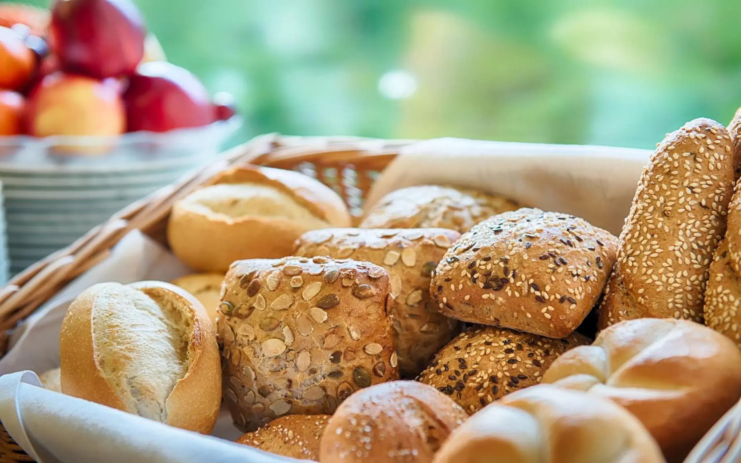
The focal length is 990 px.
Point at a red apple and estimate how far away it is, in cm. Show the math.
Pixel: (74, 107)
Endpoints: (26, 106), (123, 109)
Apparent size = sqrt((123 - 26)^2 + (109 - 106)^2) = 97 px
True size ≈ 7.1 cm
Depth = focal length * true size / apparent size = 990 * 7.1 / 97 = 72.5 cm
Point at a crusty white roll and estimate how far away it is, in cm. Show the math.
Pixel: (250, 217)
Endpoints: (167, 236), (341, 198)
Apparent size = sqrt((341 - 167)^2 + (236 - 198)^2) = 178 px
True size ≈ 11.7 cm
Depth = focal length * true size / apparent size = 990 * 11.7 / 178 = 65.1 cm
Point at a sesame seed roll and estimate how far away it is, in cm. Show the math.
Pixel: (526, 273)
Endpoints: (431, 286), (614, 259)
Apparent size = sqrt((614 - 431)^2 + (286 - 259)^2) = 185 px
True size ≈ 9.9 cm
Depth = focal length * true size / apparent size = 990 * 9.9 / 185 = 53.0 cm
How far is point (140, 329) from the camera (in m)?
0.528
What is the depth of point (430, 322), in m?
0.572
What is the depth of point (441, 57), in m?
0.910
